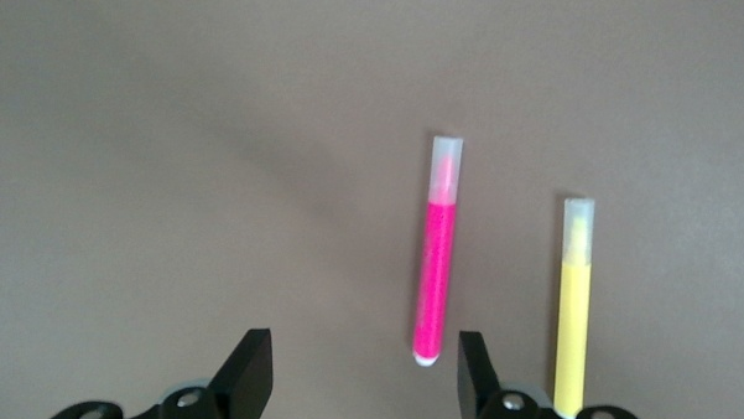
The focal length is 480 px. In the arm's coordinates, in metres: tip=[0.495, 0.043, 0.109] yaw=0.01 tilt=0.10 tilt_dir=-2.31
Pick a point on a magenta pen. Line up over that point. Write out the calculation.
Magenta pen: pixel (447, 148)
Spot straight below the gripper: (392, 247)
Error right in the picture ≈ 0.032 m
Error up in the picture ≈ 0.058 m
Picture right, in the arm's axes = (cos(yaw), sin(yaw)) = (cos(0.01), sin(0.01)) = (1.000, 0.010)
Picture up, in the arm's axes = (-sin(yaw), cos(yaw)) = (-0.010, 1.000)
Move = error right × picture right + error up × picture up = 0.032 × (1.000, 0.010) + 0.058 × (-0.010, 1.000) = (0.031, 0.058) m
Target = tip + move = (0.495, 0.043) + (0.031, 0.058) = (0.526, 0.101) m
Distance to move = √(0.031² + 0.058²) = 0.066 m
Lined up to begin with (within 0.02 m)? 0.066 ≥ 0.02, so no
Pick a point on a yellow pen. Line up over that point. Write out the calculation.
Yellow pen: pixel (578, 210)
Spot straight below the gripper: (392, 247)
Error right in the picture ≈ 0.101 m
Error up in the picture ≈ 0.024 m
Picture right, in the arm's axes = (cos(yaw), sin(yaw)) = (cos(0.01), sin(0.01)) = (1.000, 0.010)
Picture up, in the arm's axes = (-sin(yaw), cos(yaw)) = (-0.010, 1.000)
Move = error right × picture right + error up × picture up = 0.101 × (1.000, 0.010) + 0.024 × (-0.010, 1.000) = (0.101, 0.025) m
Target = tip + move = (0.495, 0.043) + (0.101, 0.025) = (0.596, 0.068) m
Distance to move = √(0.101² + 0.025²) = 0.104 m
Lined up to begin with (within 0.02 m)? 0.104 ≥ 0.02, so no
